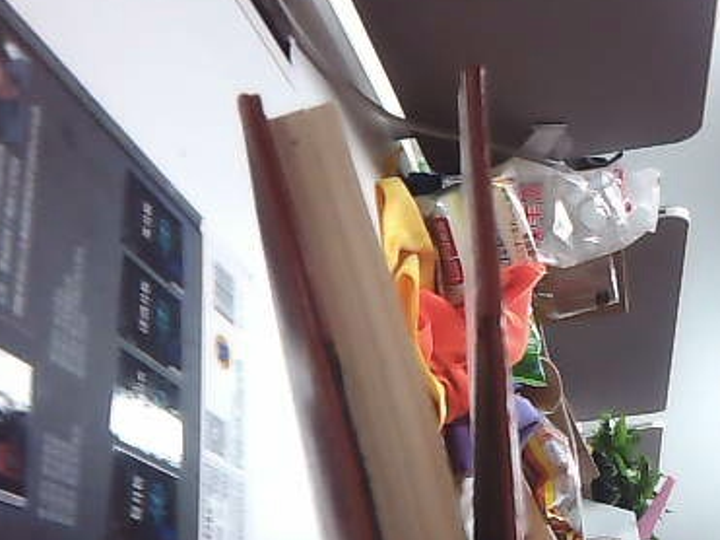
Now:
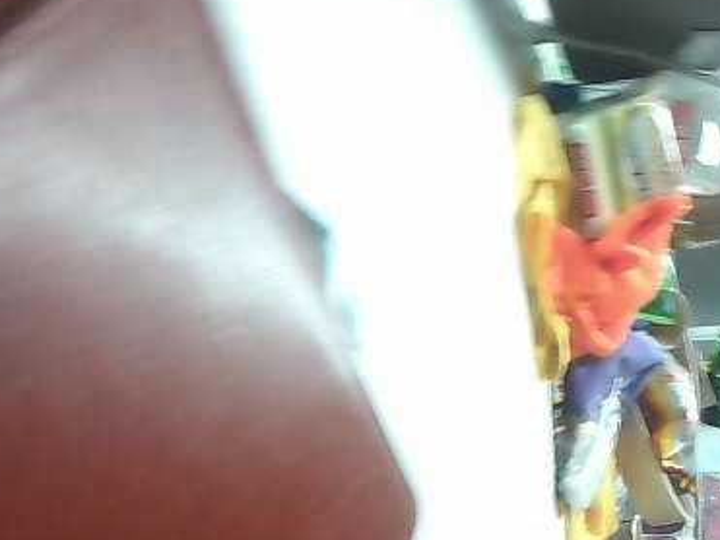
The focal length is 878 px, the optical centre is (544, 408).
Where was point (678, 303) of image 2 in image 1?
[549, 370]
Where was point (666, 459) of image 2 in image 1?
[550, 511]
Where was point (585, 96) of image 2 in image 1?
[444, 183]
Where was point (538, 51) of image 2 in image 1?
[399, 147]
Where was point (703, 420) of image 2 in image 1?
[590, 494]
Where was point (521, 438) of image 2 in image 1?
hidden
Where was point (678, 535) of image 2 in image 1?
out of view
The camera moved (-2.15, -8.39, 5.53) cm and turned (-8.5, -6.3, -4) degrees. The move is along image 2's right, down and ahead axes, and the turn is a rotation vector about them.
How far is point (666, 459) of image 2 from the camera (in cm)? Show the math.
In image 1: (550, 511)
Lens distortion: small
Corrected for the turn = (550, 511) rotated by (8.5, 6.3, 4) degrees = (644, 384)
Disparity in y = 384 - 459 = -75 px
Pixels from centre = 384 - 408 = -24 px
Depth = (focal length * move down - pixels from centre * move ahead) / disparity = (878 * (-8.39) - (-24) * 5.53) / (-75) = (-7366.42 - (-132.72)) / (-75) = -7233.7 / (-75) = 96.4 cm
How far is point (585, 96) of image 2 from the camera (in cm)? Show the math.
In image 1: (444, 183)
Lens distortion: small
Corrected for the turn = (444, 183) rotated by (8.5, 6.3, 4) degrees = (560, 36)
Disparity in y = 36 - 96 = -60 px
Pixels from centre = 36 - 408 = -372 px
Depth = (focal length * move down - pixels from centre * move ahead) / disparity = (878 * (-8.39) - (-372) * 5.53) / (-60) = (-7366.42 - (-2057.16)) / (-60) = -5309.26 / (-60) = 88.5 cm
